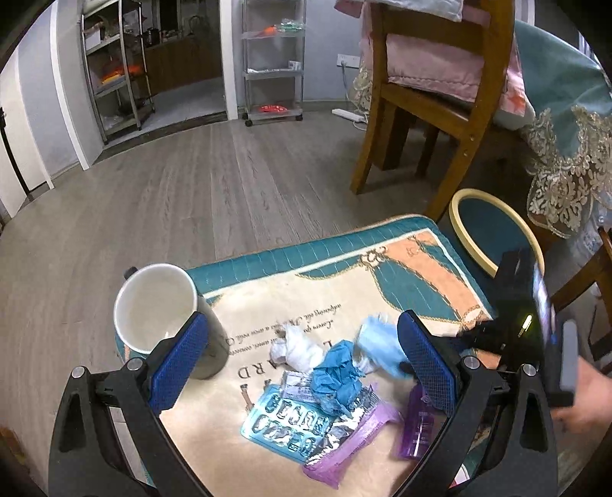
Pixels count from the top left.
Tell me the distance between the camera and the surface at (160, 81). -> 2059 mm
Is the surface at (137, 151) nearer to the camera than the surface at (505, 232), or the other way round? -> The surface at (505, 232)
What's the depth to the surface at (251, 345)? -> 251 mm
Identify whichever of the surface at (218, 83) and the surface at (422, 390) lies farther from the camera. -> The surface at (218, 83)
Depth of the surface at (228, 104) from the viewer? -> 1231 mm
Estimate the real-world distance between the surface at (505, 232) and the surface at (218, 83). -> 3257 mm
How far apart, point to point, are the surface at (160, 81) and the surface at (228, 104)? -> 2081 mm
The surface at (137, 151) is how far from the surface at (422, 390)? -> 1662 mm
